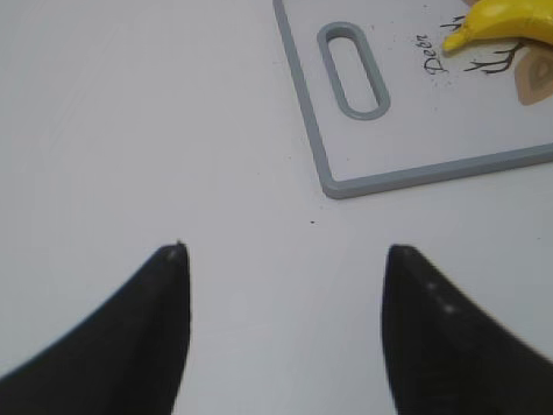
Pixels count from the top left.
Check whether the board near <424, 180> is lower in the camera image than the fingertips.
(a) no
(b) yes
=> (a) no
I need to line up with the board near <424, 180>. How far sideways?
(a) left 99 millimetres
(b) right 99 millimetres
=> (b) right 99 millimetres
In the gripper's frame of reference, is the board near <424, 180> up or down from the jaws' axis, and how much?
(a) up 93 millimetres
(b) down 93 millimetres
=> (b) down 93 millimetres
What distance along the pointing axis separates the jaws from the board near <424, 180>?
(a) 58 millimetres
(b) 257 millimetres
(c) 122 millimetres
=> (b) 257 millimetres
